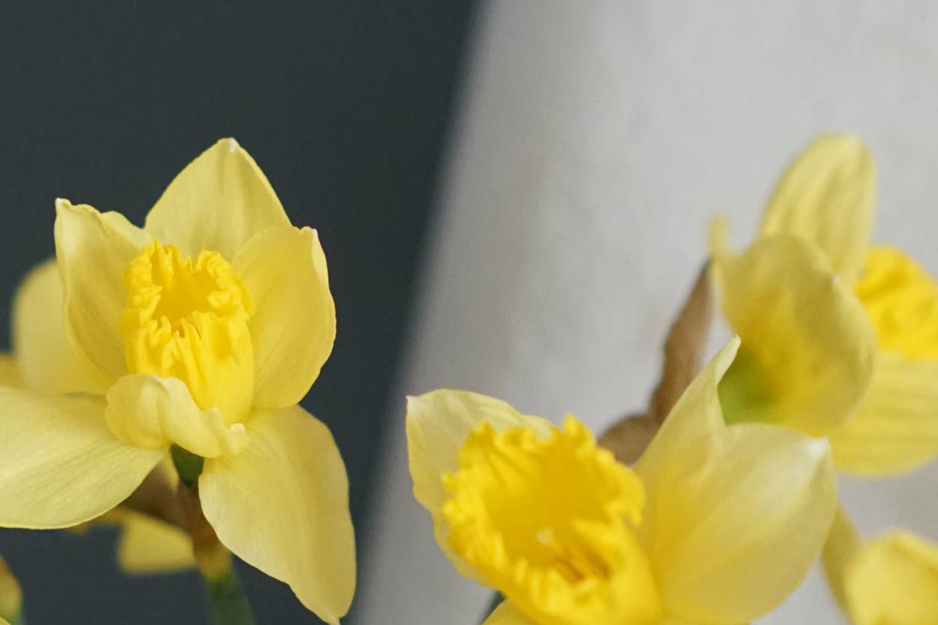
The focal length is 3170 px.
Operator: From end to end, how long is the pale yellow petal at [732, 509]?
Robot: 0.043 m
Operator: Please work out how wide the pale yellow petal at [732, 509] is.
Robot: 0.030 m
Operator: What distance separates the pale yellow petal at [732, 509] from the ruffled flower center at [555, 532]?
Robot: 0.028 m
